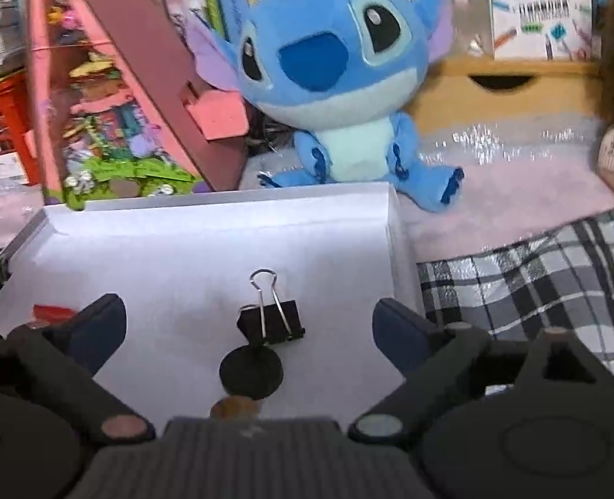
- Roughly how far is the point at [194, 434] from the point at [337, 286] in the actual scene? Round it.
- 9 inches.
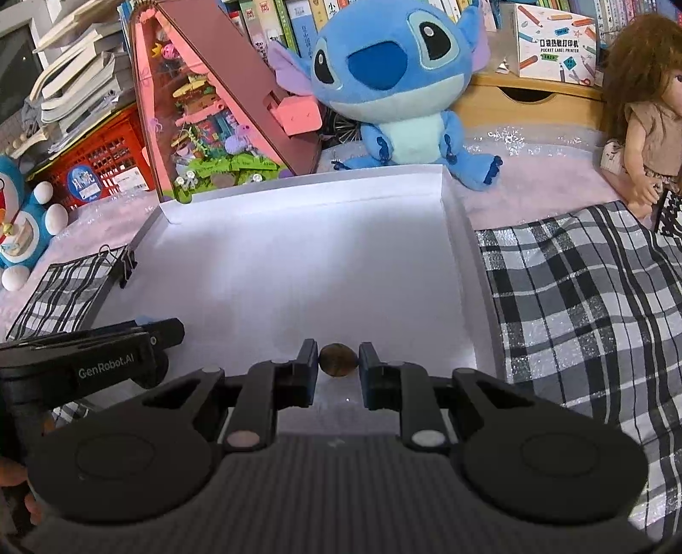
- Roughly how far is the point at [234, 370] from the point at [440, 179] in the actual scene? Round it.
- 9 inches.
